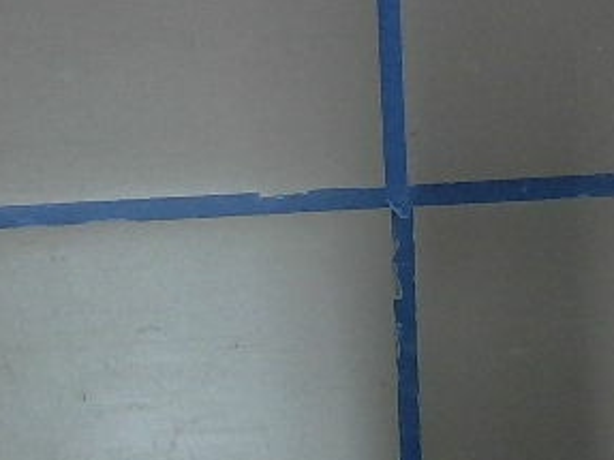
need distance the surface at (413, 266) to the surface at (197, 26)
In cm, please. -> Approximately 14.4 cm.
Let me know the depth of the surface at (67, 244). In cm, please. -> Depth: 45.7 cm.
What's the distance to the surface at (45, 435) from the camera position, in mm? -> The depth is 463 mm.
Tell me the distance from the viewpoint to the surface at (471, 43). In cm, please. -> Close to 44.7 cm.
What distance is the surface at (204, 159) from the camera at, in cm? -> Roughly 45.3 cm from the viewpoint.
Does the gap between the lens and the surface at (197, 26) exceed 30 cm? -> Yes.
